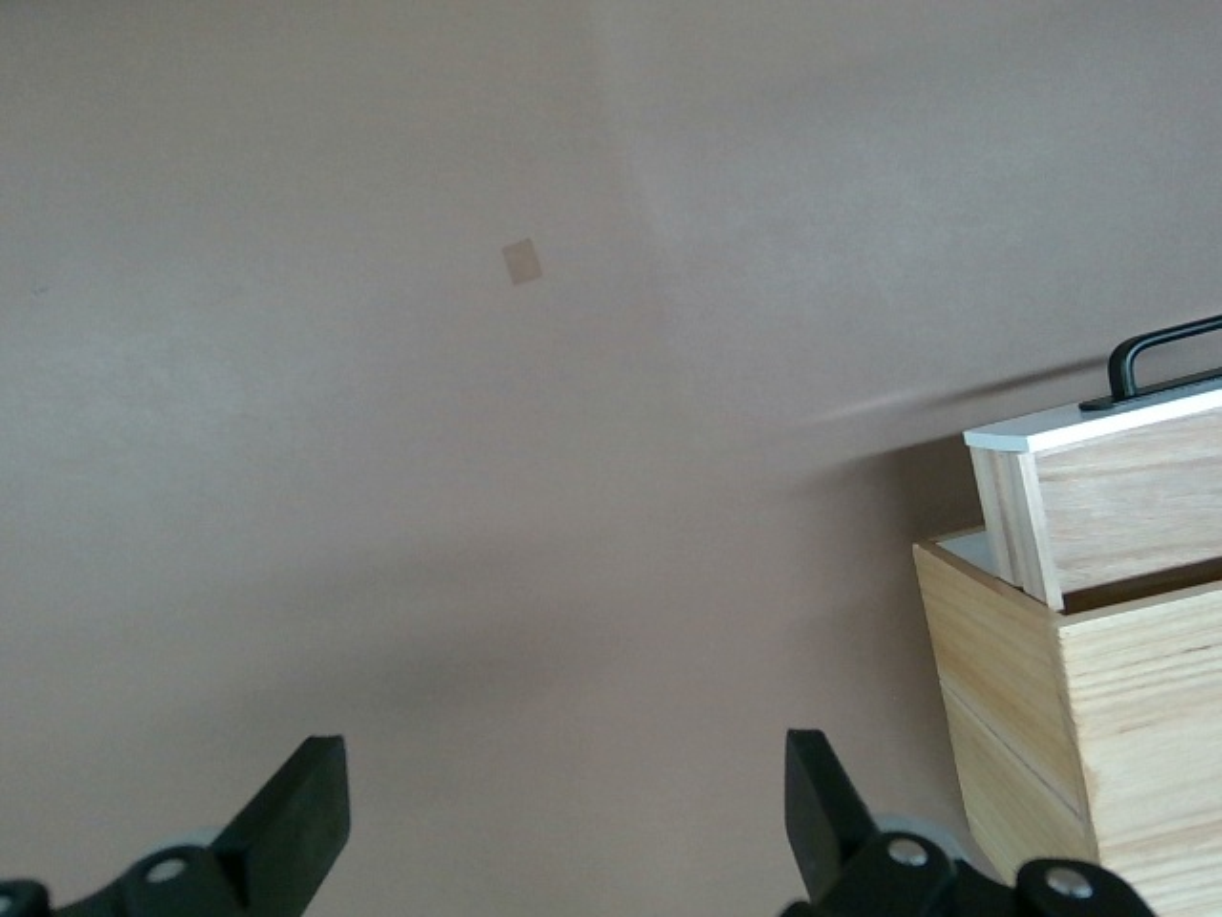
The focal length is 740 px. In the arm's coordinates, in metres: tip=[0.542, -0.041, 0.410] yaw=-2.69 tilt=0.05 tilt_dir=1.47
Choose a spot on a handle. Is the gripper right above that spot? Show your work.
Handle: at (1121, 381)
Spot straight below the gripper: (618, 477)
Offset right in the picture: about 0.286 m
Offset up in the picture: about 0.071 m
Picture right, in the arm's axes = (cos(yaw), sin(yaw)) = (cos(-2.69), sin(-2.69)) = (-0.900, -0.436)
Picture up, in the arm's axes = (-sin(yaw), cos(yaw)) = (0.436, -0.900)
Move = offset right * picture right + offset up * picture up = 0.286 * (-0.900, -0.436) + 0.071 * (0.436, -0.900) = (-0.226, -0.189) m
Target = tip + move = (0.542, -0.041) + (-0.226, -0.189) = (0.316, -0.230) m
Length of the move = sqrt((-0.226)^2 + (-0.189)^2) = 0.295 m
Lined up (within 0.02 m)? 0.295 >= 0.02, so no
